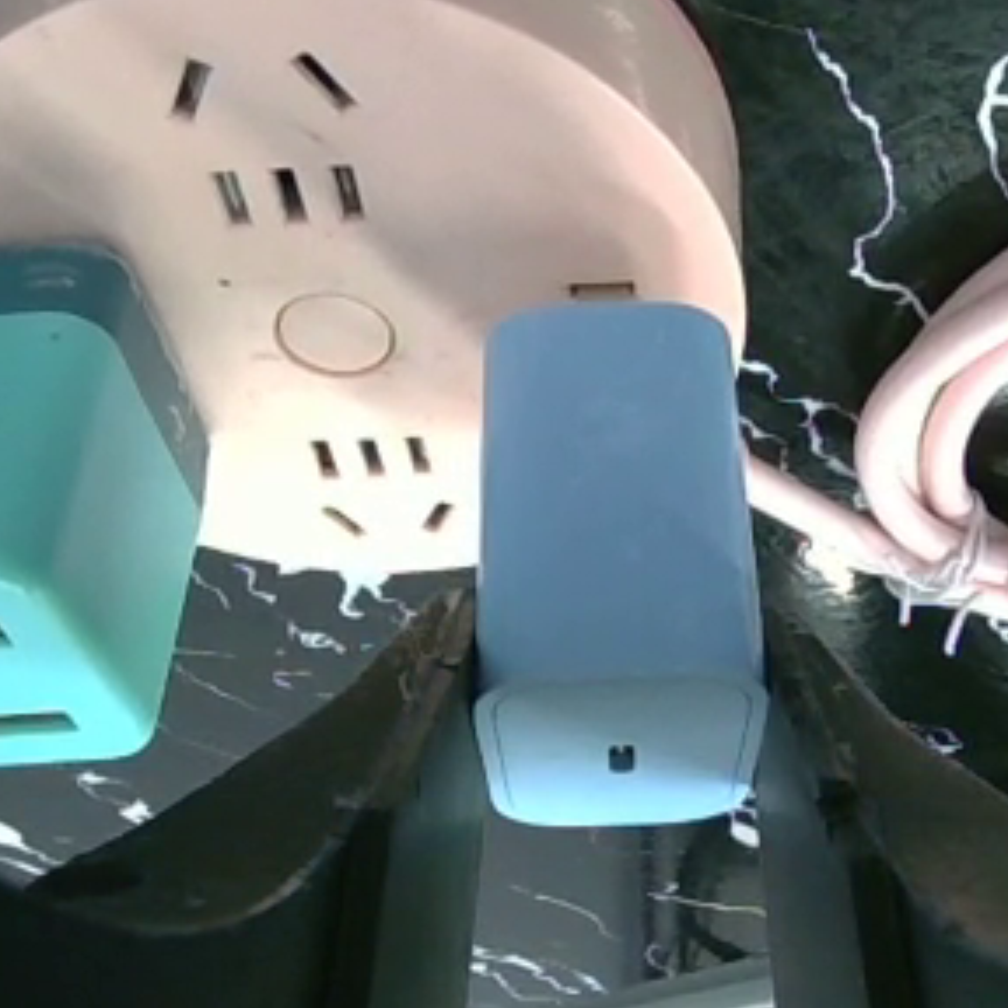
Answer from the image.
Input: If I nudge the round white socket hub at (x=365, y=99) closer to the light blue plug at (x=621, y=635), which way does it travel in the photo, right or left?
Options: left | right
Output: right
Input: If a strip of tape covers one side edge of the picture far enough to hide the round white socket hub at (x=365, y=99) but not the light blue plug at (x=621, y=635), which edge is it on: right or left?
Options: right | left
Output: left
